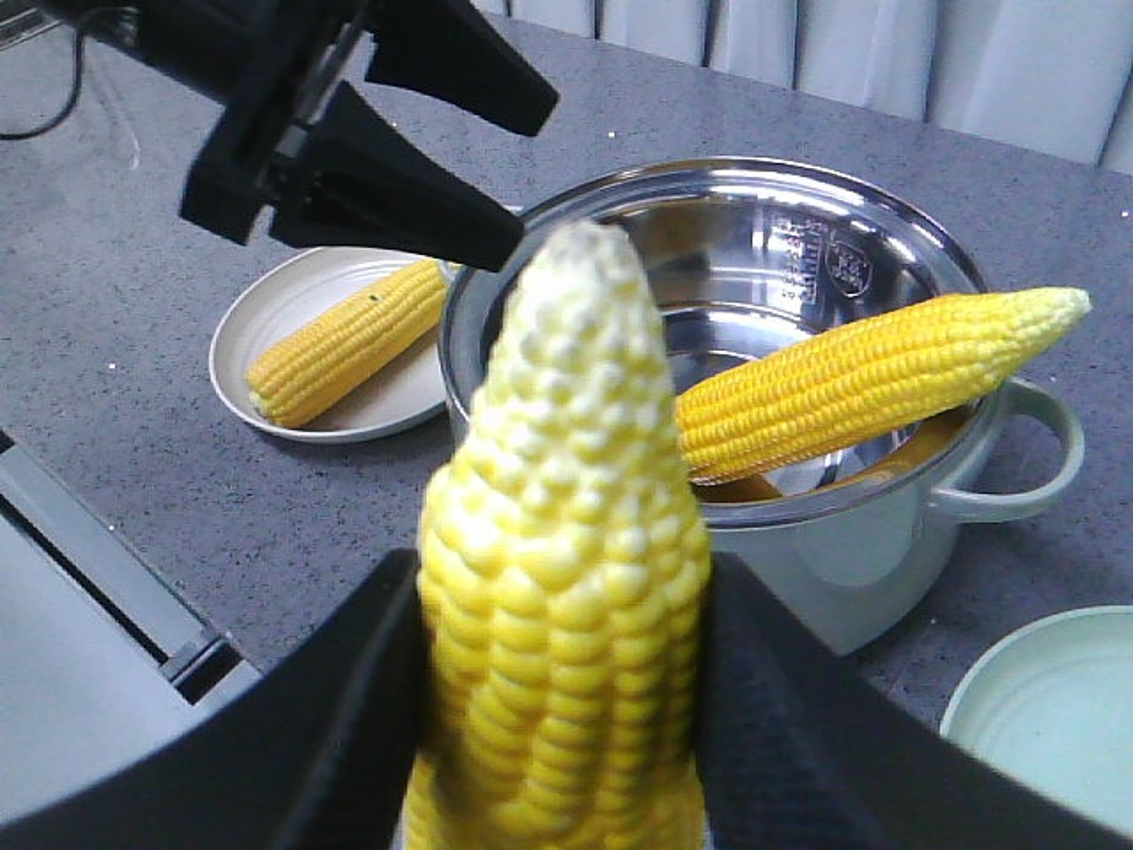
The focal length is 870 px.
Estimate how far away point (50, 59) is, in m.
0.974
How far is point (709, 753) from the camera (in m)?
0.106
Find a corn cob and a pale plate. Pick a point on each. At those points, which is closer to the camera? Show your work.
Corn cob: pixel (340, 349), depth ≈ 52.0 cm
Pale plate: pixel (316, 278), depth ≈ 62.6 cm
Compare the depths: 52.0 < 62.6
Closer to the camera: corn cob
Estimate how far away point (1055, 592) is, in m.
0.415
